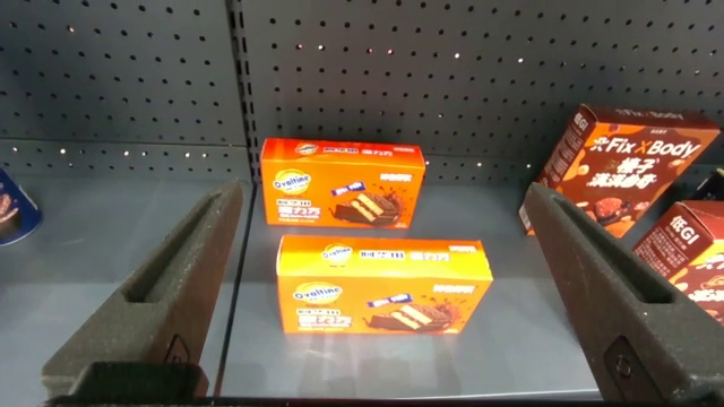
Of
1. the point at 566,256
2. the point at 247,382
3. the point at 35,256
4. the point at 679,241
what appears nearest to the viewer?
the point at 566,256

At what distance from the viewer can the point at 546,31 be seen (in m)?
0.394

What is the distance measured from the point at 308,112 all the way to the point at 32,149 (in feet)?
1.126

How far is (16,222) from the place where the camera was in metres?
0.403

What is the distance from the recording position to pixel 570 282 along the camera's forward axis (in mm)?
97

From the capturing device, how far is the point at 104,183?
1.582 feet

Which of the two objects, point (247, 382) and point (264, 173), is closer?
point (247, 382)

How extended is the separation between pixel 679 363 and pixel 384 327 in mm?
312

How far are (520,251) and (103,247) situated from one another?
492 millimetres

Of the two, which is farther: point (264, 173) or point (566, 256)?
point (264, 173)

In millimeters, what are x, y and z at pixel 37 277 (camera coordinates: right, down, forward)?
(-333, 76, 383)

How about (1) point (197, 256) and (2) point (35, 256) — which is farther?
(2) point (35, 256)

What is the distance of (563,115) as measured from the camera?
0.470 metres

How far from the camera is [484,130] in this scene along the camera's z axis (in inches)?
18.87

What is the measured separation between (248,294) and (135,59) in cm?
27.4

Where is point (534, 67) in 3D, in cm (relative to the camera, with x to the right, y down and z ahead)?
(19.9, -15.6, 42.2)

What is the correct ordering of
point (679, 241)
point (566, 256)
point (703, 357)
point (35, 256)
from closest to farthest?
point (703, 357)
point (566, 256)
point (679, 241)
point (35, 256)

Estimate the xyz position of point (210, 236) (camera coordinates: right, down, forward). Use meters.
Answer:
(-0.036, 0.008, 0.090)

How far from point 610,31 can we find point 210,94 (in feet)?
1.454

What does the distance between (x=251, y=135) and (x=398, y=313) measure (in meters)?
0.281

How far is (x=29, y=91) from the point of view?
1.327 ft

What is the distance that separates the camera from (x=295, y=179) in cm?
41.0

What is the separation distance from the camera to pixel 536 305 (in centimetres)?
41.2
